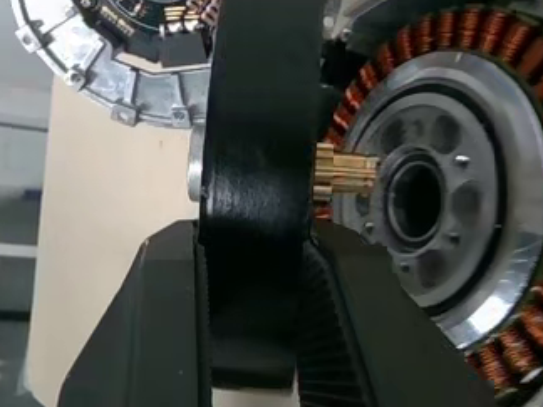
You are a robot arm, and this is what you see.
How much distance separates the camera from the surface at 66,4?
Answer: Somewhere near 17.2 cm.
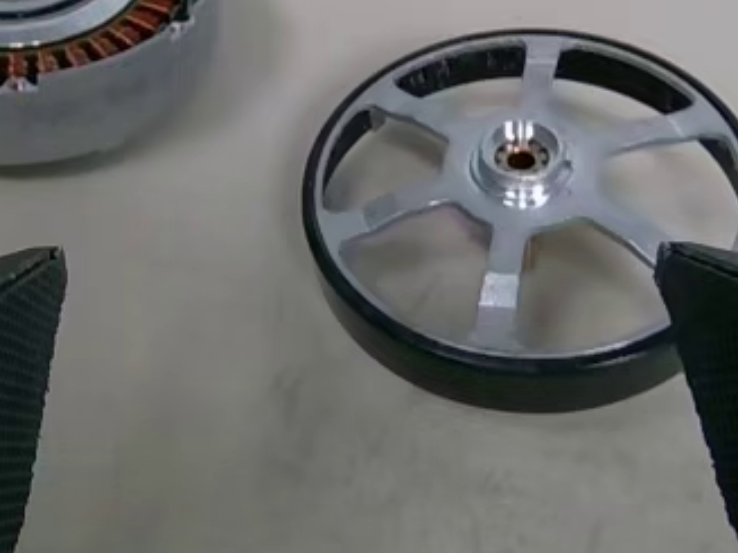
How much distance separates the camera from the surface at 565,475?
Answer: Somewhere near 16.2 cm.
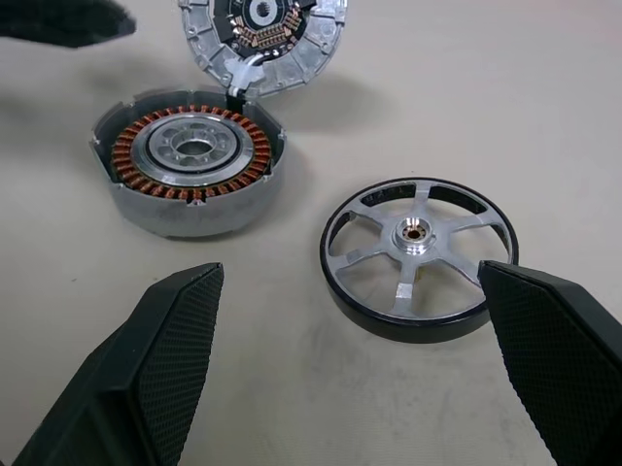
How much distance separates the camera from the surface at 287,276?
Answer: Somewhere near 17.3 cm.
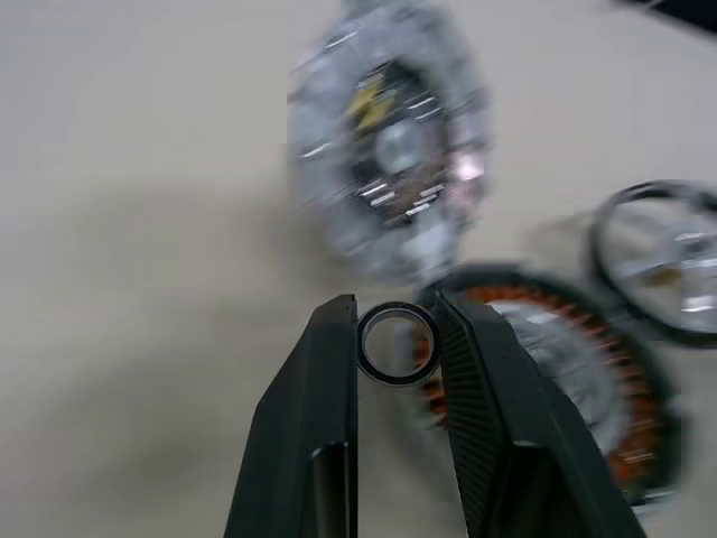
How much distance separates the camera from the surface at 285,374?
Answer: Somewhere near 7.1 cm.
